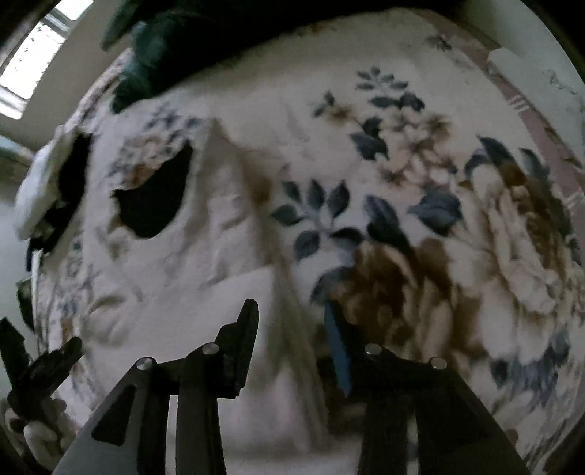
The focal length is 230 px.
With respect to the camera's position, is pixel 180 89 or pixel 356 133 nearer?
pixel 356 133

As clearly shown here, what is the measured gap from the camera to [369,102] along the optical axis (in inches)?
7.98

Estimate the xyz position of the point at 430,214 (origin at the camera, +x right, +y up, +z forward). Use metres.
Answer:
(0.126, 0.029, 0.172)

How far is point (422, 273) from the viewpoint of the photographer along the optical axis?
0.167m

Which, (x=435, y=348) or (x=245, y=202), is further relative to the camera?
(x=245, y=202)

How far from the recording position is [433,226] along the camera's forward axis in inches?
6.70

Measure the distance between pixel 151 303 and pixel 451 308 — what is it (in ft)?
1.046

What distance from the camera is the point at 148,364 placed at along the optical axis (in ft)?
0.202

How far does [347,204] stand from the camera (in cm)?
19.3

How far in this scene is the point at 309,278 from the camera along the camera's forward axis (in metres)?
0.191

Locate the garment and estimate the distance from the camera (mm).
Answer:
[205,263], 218 mm

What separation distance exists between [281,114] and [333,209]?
0.133 metres

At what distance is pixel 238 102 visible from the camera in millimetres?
246

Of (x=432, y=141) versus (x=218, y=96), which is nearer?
(x=432, y=141)

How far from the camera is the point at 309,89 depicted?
223 mm

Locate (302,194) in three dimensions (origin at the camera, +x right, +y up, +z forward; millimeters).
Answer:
(12, 49, 205)

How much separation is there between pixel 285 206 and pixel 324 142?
0.079 metres

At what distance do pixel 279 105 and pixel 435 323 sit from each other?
28.1 cm

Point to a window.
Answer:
(33, 61)
